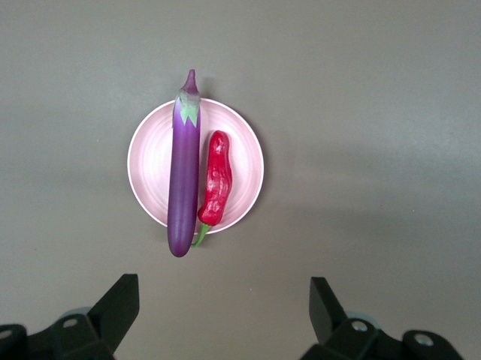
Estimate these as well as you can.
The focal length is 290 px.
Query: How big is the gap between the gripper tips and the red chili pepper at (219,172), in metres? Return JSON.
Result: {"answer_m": 0.251}
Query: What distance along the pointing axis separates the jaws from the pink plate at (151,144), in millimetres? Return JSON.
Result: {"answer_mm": 278}
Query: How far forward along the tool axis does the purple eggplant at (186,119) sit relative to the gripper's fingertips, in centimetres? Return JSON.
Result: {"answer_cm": 22.0}
